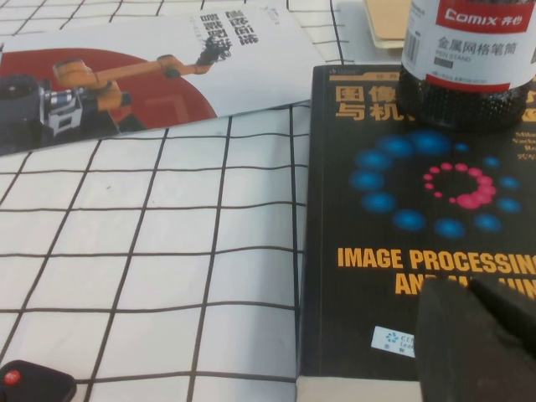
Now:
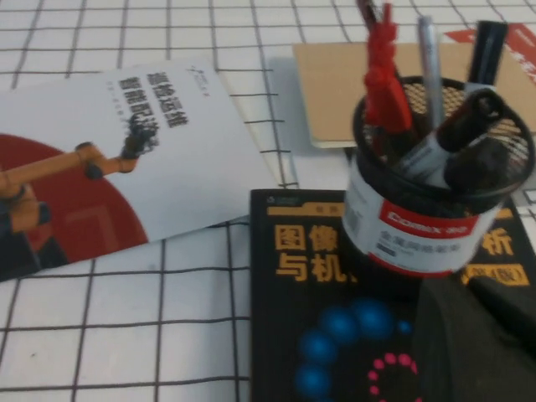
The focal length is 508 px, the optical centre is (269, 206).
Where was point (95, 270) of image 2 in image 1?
[168, 135]
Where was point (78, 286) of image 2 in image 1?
[152, 144]
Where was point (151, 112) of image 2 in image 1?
[226, 35]
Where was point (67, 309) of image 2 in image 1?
[141, 159]
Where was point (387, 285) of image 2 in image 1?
[445, 112]
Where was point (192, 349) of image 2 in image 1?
[252, 186]
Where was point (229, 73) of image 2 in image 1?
[300, 13]
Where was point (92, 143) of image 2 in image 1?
[172, 55]
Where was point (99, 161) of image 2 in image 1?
[177, 66]
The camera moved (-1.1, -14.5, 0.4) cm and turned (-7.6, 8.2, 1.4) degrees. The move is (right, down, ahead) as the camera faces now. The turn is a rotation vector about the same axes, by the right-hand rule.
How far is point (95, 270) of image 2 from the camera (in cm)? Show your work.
Same point in image 1: (168, 135)
Lens distortion: small
Corrected for the turn = (168, 135) rotated by (7.6, -8.2, -1.4) degrees = (83, 64)
Disparity in y = 64 - 270 = -206 px
Pixels from centre = 64 - 206 = -142 px
Depth = (focal length * move down - pixels from centre * move ahead) / disparity = (508 * (-14.5) - (-142) * 0.4) / (-206) = (-7366 - (-56.8)) / (-206) = -7309.2 / (-206) = 35.5 cm
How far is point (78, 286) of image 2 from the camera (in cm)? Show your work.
Same point in image 1: (152, 144)
Lens distortion: small
Corrected for the turn = (152, 144) rotated by (7.6, -8.2, -1.4) degrees = (65, 73)
Disparity in y = 73 - 286 = -213 px
Pixels from centre = 73 - 206 = -133 px
Depth = (focal length * move down - pixels from centre * move ahead) / disparity = (508 * (-14.5) - (-133) * 0.4) / (-213) = (-7366 - (-53.2)) / (-213) = -7312.8 / (-213) = 34.3 cm
